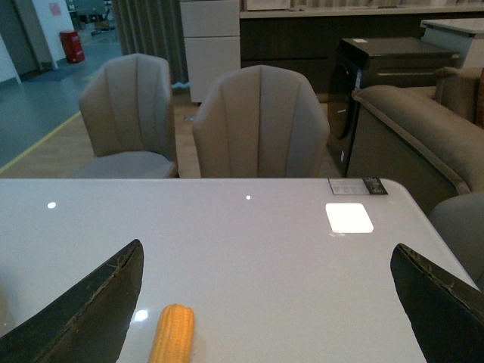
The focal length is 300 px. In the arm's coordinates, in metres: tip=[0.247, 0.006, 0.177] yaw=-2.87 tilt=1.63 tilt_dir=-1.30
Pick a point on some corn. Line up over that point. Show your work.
Corn: at (172, 333)
Where the gripper would land: below the picture
Gap right in the picture ≈ -0.106 m
Gap up in the picture ≈ 0.180 m
Picture right, in the arm's axes = (cos(yaw), sin(yaw)) = (cos(-2.87), sin(-2.87)) = (-0.963, -0.268)
Picture up, in the arm's axes = (-sin(yaw), cos(yaw)) = (0.268, -0.963)
Move = gap right * picture right + gap up * picture up = -0.106 * (-0.963, -0.268) + 0.180 * (0.268, -0.963) = (0.150, -0.145) m
New position = tip + move = (0.247, 0.006) + (0.150, -0.145) = (0.397, -0.139) m
Distance to move = sqrt(0.150^2 + (-0.145)^2) = 0.209 m
Lined up before moving (within 0.02 m)? 0.209 >= 0.02, so no
